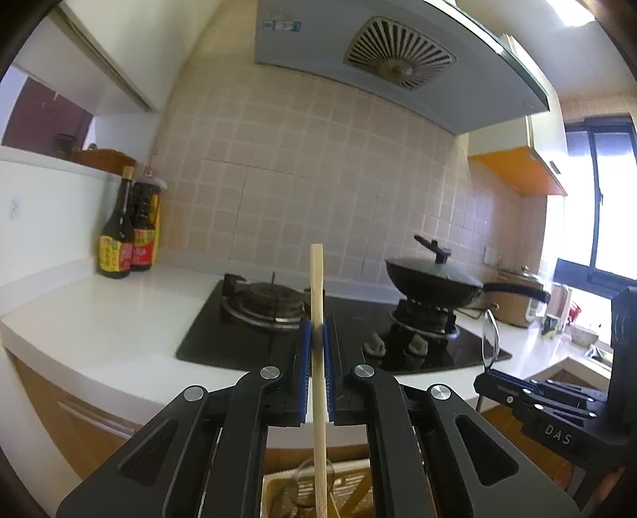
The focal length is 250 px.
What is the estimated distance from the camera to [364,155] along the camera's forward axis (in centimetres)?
78.2

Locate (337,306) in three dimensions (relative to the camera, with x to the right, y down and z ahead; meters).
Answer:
(0.053, 0.114, 0.656)

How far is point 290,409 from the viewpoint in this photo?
0.206 feet

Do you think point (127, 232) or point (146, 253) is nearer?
point (127, 232)

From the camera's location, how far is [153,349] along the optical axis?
262 mm

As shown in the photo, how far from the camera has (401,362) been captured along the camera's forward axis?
0.382m

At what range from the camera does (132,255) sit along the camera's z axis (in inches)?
19.29

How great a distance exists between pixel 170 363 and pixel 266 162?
2.122 ft

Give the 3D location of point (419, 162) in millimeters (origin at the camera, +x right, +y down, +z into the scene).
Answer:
(391, -393, 834)

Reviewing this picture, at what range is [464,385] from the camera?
324mm

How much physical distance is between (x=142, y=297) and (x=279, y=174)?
21.14 inches

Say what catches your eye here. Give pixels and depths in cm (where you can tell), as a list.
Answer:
- wooden chopstick (317, 286): 13.1 cm
- wooden utensil holder (350, 490)
- spoon (489, 338)

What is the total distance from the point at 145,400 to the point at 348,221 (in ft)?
2.465

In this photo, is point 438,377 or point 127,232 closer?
point 438,377

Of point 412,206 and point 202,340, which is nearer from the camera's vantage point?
point 202,340

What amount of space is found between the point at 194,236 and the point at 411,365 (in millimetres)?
694

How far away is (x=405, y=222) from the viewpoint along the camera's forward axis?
86.2 cm

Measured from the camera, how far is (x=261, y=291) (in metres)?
0.504
